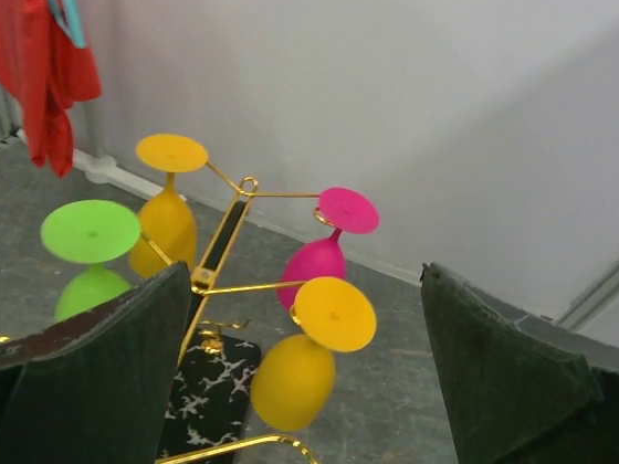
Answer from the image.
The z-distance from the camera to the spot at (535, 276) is 78.1 cm.
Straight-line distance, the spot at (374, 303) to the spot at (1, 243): 61.6 cm.
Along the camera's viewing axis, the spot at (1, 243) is 67.2 cm out.
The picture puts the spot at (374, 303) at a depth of 77.1 cm.
